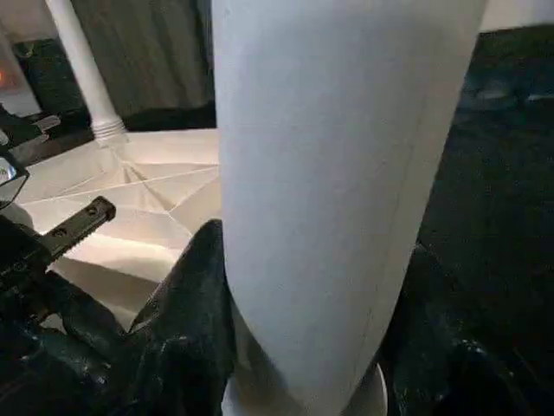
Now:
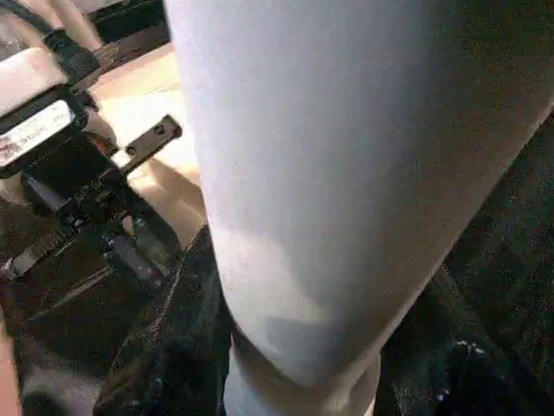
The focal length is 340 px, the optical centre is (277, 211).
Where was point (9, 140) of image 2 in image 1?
out of view
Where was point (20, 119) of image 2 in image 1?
out of view
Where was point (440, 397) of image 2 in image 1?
on the gripper
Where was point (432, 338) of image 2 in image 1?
on the gripper
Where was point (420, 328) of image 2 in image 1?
on the gripper
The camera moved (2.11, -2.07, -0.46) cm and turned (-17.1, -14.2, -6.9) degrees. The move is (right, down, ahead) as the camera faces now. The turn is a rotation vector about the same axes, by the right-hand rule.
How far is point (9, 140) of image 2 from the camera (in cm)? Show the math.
Match in image 1: out of view, so can't triangulate
Depth: about 13.9 cm
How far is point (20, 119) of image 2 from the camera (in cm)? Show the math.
Match in image 1: out of view, so can't triangulate
Depth: about 14.0 cm
